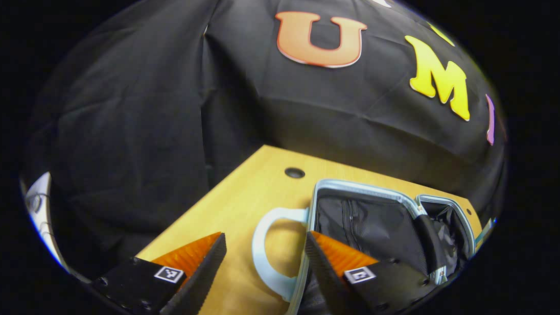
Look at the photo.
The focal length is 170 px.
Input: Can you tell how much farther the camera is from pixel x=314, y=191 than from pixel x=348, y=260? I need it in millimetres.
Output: 141
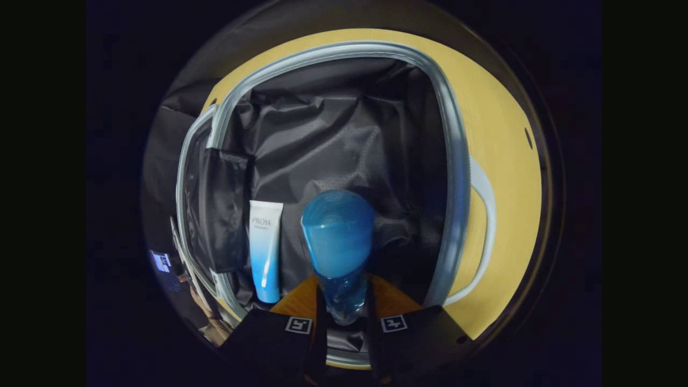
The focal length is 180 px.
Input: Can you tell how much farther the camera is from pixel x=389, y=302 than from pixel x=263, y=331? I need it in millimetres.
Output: 38
